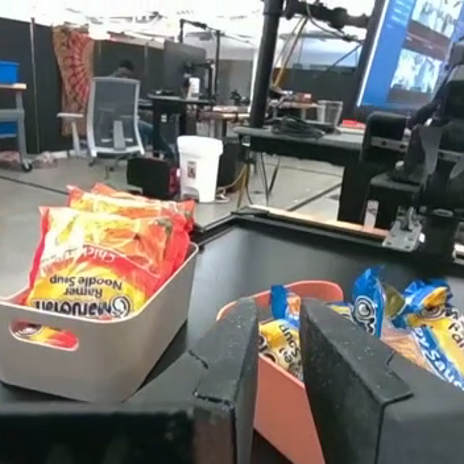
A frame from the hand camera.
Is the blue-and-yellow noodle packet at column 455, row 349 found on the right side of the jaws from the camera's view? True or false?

true

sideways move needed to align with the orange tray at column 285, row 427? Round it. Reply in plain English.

Lining my fingers up with the orange tray at column 285, row 427 takes a sideways move of 2 centimetres to the right.

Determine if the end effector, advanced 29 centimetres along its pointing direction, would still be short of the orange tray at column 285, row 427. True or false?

false

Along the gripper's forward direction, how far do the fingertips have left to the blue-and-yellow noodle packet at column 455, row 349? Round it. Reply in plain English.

The approach depth from the fingertips to the blue-and-yellow noodle packet at column 455, row 349 is about 13 centimetres.

